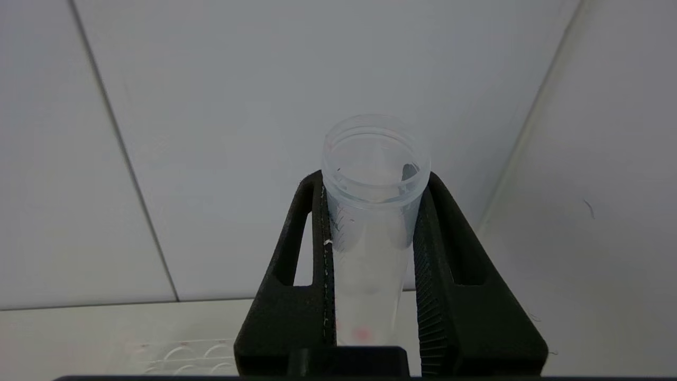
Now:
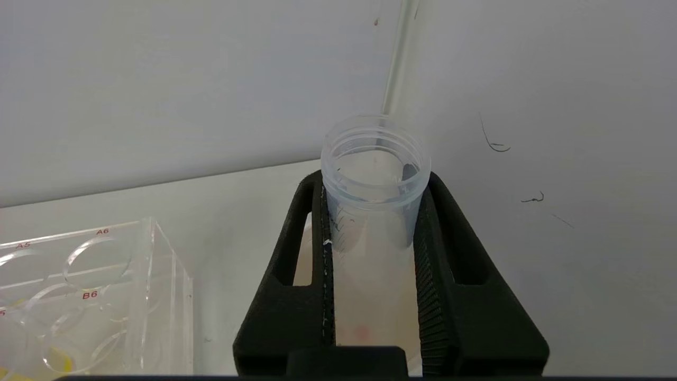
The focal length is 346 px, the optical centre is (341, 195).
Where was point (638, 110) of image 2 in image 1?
[598, 329]
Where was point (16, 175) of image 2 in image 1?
[252, 284]
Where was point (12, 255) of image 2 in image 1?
hidden
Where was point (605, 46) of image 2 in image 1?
[584, 296]
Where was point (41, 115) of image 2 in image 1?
hidden
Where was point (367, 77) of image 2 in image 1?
hidden
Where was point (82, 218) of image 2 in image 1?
hidden
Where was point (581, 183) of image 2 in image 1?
[577, 353]
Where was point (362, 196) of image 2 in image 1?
moved
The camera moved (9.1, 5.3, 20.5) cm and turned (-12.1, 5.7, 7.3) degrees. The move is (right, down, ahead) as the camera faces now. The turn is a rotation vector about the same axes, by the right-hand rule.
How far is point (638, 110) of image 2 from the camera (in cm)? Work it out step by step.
Match in image 1: (598, 329)
Lens distortion: small
With the camera's turn undone = (598, 329) rotated by (12.1, -5.7, -7.3) degrees = (547, 217)
Parallax in y = 217 - 110 = 107 px
Pixels from centre = 217 - 195 = 22 px
Depth = (focal length * move down - pixels from centre * move ahead) / parallax = (346 * 5.3 - 22 * 20.5) / 107 = (1833.8 - 451) / 107 = 1382.8 / 107 = 12.9 cm
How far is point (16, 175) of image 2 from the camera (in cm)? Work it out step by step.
Match in image 1: (252, 284)
Lens distortion: small
With the camera's turn undone = (252, 284) rotated by (12.1, -5.7, -7.3) degrees = (226, 223)
Parallax in x = 226 - 16 = 210 px
Pixels from centre = 226 - 341 = -115 px
Depth = (focal length * move right - pixels from centre * move ahead) / parallax = (346 * 9.1 - (-115) * 20.5) / 210 = (3148.6 - (-2357.5)) / 210 = 5506.1 / 210 = 26.2 cm
